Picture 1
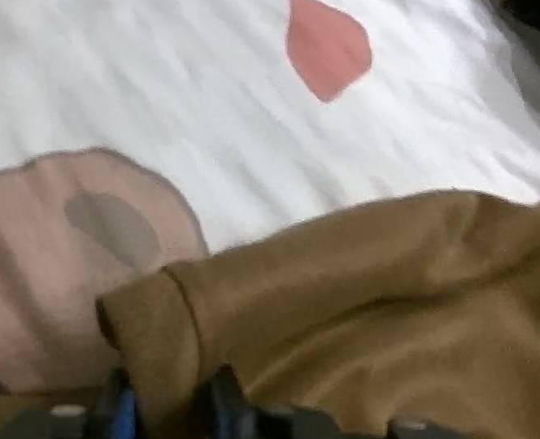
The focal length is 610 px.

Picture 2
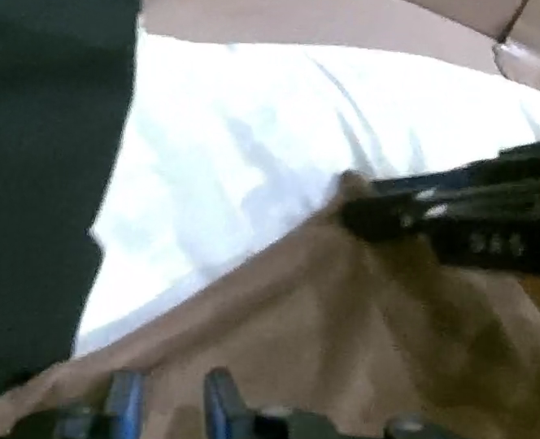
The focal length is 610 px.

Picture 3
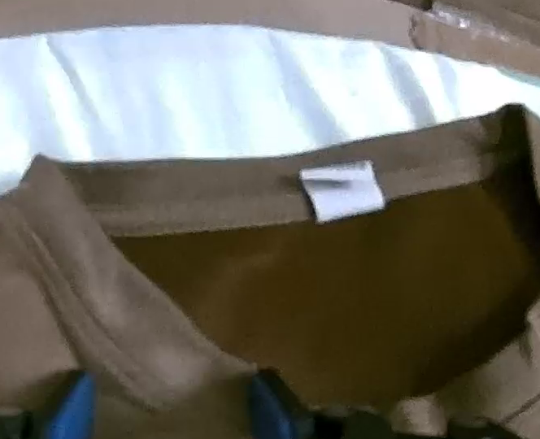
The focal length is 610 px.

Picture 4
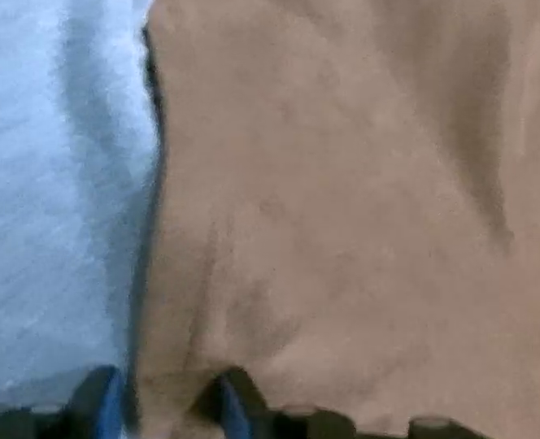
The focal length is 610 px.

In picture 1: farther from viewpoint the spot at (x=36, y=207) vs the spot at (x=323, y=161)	the spot at (x=323, y=161)
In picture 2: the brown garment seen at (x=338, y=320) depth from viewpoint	20.3 cm
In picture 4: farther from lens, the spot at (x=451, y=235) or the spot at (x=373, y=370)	the spot at (x=451, y=235)
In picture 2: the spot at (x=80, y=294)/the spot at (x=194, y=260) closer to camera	the spot at (x=80, y=294)
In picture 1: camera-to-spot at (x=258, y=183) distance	22.9 cm
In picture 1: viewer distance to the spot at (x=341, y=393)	17.0 cm
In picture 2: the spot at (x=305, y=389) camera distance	18.6 cm
